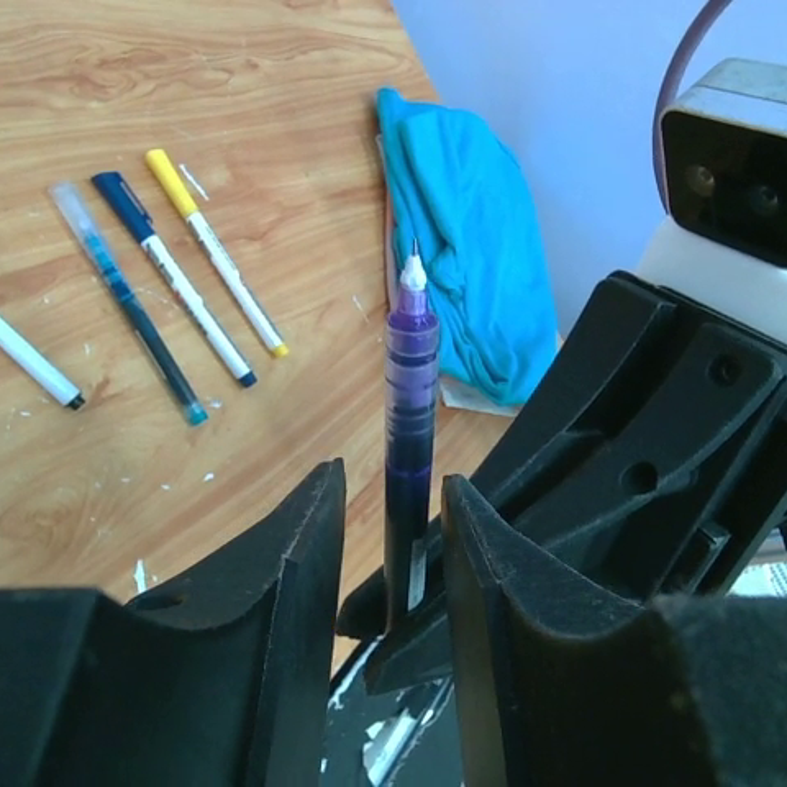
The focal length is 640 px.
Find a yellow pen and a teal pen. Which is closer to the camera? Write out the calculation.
Yellow pen: at (159, 163), depth ~ 37.2 cm
Teal pen: at (68, 200), depth ~ 32.5 cm
Comparison: 32.5 < 37.2
Closer: teal pen
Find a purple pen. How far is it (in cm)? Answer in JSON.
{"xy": [410, 323], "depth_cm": 10.8}
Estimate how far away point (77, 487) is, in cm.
29.6
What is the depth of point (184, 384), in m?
0.344
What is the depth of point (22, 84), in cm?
33.2
